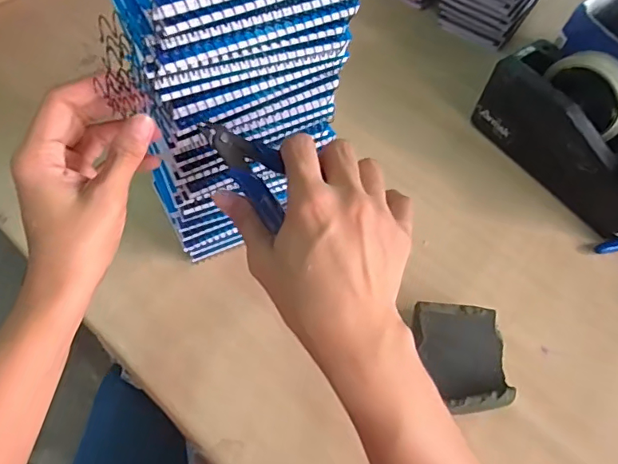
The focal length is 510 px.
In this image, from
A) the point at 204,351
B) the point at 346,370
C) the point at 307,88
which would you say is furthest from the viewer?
the point at 204,351

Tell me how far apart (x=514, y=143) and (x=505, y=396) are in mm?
300

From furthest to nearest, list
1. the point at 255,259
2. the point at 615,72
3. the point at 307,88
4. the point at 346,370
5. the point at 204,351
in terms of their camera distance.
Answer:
the point at 615,72 → the point at 204,351 → the point at 307,88 → the point at 255,259 → the point at 346,370

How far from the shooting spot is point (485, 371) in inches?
17.75

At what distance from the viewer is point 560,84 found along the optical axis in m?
0.55

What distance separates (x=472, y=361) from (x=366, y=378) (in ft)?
0.73

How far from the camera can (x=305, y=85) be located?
1.207 feet

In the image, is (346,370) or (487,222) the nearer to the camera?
(346,370)

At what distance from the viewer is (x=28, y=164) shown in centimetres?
27.9

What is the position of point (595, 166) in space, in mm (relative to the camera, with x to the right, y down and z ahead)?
(293, -68, 533)

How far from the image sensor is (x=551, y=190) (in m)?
0.59

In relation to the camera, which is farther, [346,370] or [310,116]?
[310,116]

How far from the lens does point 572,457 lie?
454 mm

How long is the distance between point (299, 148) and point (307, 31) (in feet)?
0.27

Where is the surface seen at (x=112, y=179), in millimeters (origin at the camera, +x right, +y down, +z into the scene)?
(-115, -31, 288)

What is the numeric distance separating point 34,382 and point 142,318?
0.542 ft

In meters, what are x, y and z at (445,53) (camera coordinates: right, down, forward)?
(0.195, -0.256, 0.727)

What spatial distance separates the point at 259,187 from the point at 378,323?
106mm

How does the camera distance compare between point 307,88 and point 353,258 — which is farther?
point 307,88

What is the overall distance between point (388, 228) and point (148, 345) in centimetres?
27.2

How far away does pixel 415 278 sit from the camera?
51.1 centimetres

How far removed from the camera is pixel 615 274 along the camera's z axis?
547 millimetres

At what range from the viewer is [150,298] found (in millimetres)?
474
